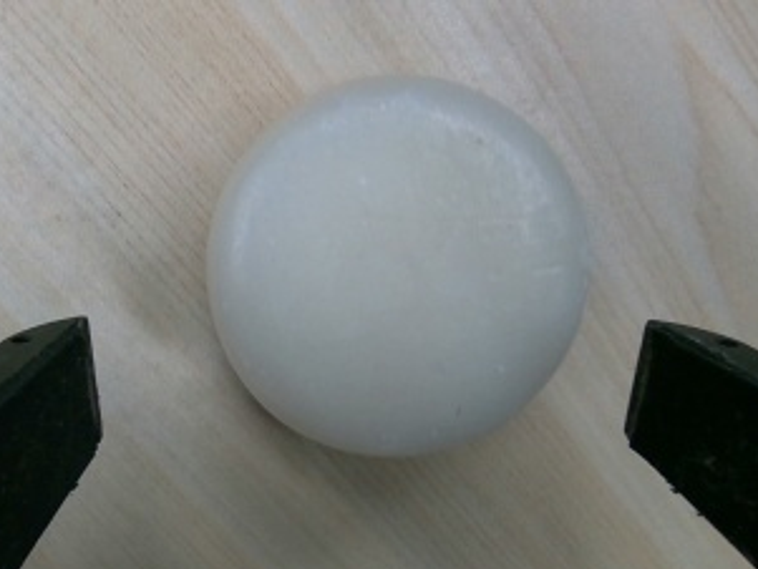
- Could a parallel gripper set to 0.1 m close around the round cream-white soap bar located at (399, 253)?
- Yes.
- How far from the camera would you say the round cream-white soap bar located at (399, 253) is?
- Its depth is about 3.5 in.
